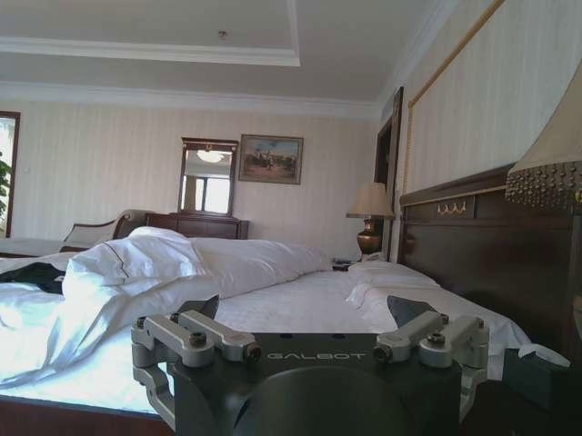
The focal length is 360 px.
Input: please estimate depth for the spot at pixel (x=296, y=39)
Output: 298.2 cm.
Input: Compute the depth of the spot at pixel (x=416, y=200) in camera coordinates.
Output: 227.3 cm.
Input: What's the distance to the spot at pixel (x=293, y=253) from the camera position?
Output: 201.3 cm.
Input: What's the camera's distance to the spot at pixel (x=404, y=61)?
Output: 309.9 cm.
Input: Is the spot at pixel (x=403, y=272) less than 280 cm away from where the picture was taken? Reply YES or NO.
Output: YES.
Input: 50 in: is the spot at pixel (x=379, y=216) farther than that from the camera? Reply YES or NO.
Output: YES.
